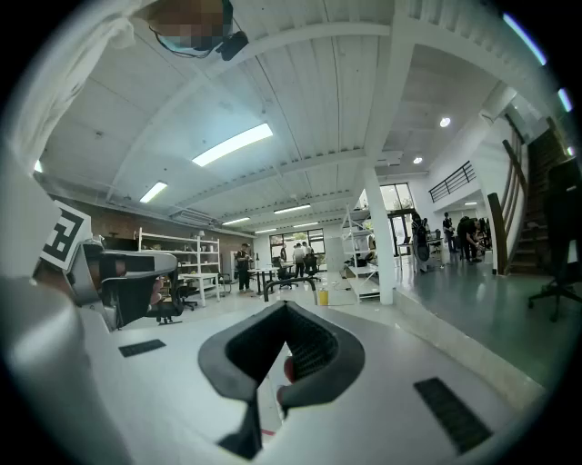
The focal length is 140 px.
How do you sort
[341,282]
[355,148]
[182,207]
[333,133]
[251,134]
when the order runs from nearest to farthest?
[251,134]
[333,133]
[355,148]
[182,207]
[341,282]

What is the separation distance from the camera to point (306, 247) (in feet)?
16.094

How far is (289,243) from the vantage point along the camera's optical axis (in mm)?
5078

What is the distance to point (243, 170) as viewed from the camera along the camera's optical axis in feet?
8.488

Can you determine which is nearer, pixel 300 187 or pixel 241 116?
pixel 241 116

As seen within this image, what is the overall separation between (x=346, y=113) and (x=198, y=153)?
7.749 feet

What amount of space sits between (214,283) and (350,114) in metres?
5.851

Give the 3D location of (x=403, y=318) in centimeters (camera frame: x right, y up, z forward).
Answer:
(163.1, -120.7, 146.5)

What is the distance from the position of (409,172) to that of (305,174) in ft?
16.425

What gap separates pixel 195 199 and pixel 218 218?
1463mm

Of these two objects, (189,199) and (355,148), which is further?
(189,199)

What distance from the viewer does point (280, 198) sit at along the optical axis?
410.8 cm

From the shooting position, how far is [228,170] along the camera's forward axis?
2.490 m

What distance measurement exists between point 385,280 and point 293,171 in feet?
8.941

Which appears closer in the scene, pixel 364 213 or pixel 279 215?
pixel 364 213

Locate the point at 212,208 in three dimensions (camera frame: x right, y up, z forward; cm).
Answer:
(-246.6, 83.6, 400.2)

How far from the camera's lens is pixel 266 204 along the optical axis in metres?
4.433

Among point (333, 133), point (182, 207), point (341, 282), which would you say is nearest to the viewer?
point (333, 133)

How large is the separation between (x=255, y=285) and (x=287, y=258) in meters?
1.580

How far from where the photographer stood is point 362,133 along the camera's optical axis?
6.017 ft

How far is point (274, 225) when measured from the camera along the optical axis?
4956 mm

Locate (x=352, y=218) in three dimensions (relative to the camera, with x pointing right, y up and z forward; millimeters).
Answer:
(1482, 387, 3093)

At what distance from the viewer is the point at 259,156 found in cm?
227.1
